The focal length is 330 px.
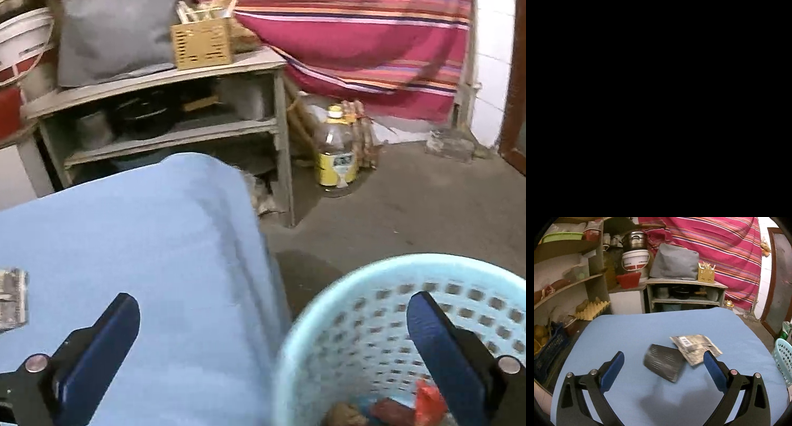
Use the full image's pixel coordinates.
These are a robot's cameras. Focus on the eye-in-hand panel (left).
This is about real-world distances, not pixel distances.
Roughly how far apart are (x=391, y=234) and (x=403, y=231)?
0.048m

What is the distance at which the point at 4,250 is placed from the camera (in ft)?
1.113

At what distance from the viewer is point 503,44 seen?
1.085 metres

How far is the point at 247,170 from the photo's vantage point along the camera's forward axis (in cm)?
116.7

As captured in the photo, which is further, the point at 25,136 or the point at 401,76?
the point at 401,76

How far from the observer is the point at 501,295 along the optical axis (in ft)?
0.738

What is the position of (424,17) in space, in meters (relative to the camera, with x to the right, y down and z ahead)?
(0.683, -0.828, 1.079)

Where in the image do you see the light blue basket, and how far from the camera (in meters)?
(376, 292), 0.254 meters

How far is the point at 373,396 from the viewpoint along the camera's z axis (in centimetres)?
33.5

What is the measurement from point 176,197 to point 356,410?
33.3 cm

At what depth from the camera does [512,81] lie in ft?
3.646

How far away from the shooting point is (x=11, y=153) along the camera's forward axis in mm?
729

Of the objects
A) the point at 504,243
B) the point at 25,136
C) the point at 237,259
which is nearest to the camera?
the point at 237,259

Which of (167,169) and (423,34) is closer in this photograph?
(167,169)

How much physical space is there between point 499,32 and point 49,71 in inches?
76.28

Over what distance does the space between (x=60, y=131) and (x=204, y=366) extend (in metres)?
0.979

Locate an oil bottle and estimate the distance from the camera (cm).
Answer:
[337,154], 114.4 cm

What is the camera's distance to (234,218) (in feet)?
1.273

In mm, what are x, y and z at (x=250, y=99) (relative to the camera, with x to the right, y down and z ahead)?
(-39, -332, 917)
